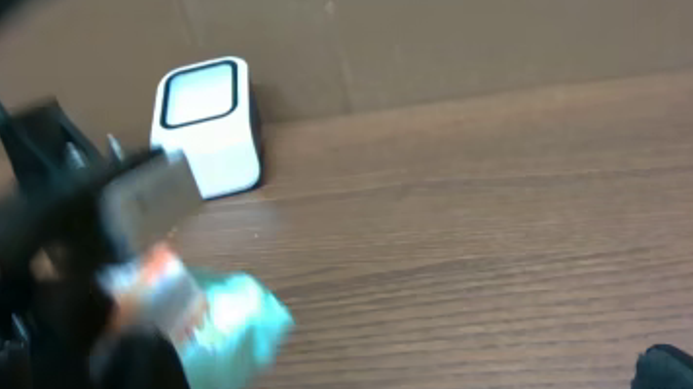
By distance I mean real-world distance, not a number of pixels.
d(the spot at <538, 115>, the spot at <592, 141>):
69 mm
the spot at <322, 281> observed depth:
419 mm
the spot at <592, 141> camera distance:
489 mm
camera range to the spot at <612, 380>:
305 mm
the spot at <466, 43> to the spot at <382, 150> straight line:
135 mm
